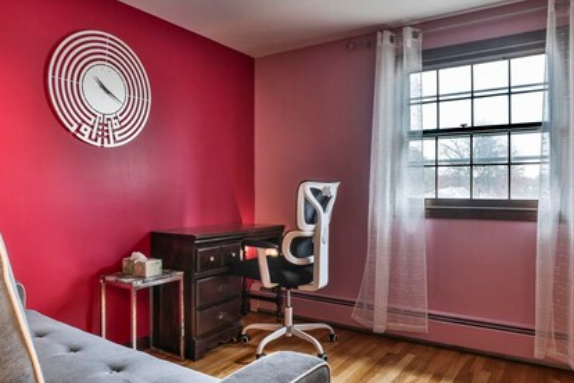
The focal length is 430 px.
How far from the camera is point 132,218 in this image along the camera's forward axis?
2.94 m

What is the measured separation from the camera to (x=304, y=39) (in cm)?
370

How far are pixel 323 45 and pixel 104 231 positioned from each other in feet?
7.76

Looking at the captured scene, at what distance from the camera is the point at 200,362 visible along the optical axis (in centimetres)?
273

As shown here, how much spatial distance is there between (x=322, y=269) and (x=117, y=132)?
5.47 ft

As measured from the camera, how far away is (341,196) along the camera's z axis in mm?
3640

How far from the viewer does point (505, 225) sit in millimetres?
2996

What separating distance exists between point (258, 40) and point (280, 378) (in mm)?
3287

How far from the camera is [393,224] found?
323cm

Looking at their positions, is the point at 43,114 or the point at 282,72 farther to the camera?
the point at 282,72

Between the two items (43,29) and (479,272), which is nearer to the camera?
(43,29)

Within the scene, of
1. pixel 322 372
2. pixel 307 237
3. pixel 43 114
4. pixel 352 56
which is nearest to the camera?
pixel 322 372

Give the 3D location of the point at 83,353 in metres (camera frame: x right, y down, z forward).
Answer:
(-0.77, 0.61, 1.54)

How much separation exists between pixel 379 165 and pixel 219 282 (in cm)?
147

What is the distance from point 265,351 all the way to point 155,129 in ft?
5.85

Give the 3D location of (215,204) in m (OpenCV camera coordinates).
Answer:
(-0.62, 0.12, 3.67)

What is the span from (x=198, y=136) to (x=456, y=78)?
6.63 ft

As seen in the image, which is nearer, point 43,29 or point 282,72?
point 43,29

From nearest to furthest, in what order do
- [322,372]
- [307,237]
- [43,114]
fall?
[322,372] → [43,114] → [307,237]

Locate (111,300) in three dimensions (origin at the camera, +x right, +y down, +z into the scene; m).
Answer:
(-1.18, 0.74, 2.78)

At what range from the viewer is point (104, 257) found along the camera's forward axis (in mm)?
2743

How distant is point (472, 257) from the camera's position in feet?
10.1

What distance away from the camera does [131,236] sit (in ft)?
9.60
